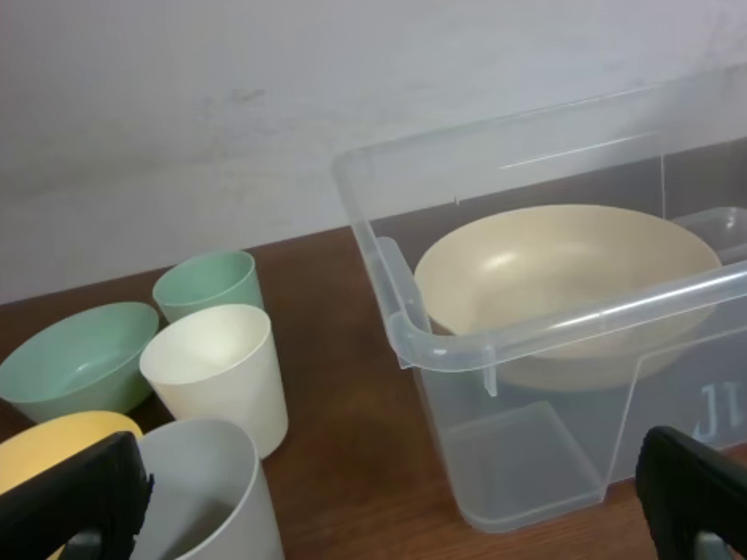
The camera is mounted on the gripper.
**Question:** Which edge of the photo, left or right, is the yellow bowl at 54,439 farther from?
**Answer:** Right.

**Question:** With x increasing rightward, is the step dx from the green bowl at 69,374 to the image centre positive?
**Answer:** Yes.

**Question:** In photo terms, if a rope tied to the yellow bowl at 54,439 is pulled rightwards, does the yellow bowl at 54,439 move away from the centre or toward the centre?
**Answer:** Toward the centre.

